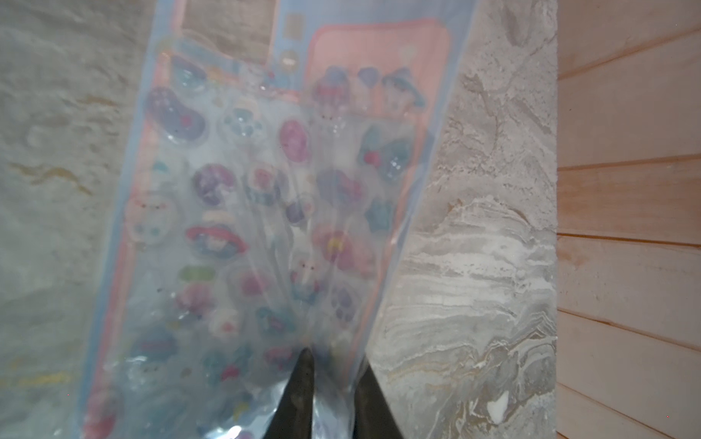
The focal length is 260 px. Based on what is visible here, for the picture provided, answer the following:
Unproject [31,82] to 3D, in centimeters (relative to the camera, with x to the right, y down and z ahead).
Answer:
(-8.2, -3.3, 6.0)

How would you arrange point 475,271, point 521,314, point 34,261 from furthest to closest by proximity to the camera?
point 521,314 > point 475,271 > point 34,261

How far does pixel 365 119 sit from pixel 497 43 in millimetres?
105

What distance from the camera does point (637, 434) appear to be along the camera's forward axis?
0.705 feet

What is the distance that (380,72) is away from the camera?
109 mm

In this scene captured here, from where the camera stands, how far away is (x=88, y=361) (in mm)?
69

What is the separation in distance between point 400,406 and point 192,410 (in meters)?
0.093

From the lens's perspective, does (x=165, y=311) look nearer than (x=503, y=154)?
Yes

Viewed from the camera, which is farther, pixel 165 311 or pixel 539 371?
pixel 539 371

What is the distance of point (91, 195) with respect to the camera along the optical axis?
6.7 centimetres

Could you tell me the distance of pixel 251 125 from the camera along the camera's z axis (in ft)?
0.276

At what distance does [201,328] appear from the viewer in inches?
3.07

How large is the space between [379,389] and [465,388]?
10.5cm

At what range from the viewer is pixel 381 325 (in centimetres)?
11.7

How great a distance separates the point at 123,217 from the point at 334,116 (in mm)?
76

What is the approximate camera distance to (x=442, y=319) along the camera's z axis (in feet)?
0.454

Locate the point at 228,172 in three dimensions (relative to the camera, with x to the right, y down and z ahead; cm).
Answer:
(-3.9, -1.4, 7.9)

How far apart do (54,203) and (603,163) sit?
0.311 m

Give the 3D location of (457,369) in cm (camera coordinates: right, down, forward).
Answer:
(5.8, 7.7, 14.6)

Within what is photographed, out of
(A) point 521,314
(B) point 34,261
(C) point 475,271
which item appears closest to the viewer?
(B) point 34,261

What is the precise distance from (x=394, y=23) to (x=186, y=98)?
9.2 cm

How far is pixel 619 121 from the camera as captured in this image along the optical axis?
0.199 meters

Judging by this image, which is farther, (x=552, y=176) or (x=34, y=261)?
(x=552, y=176)
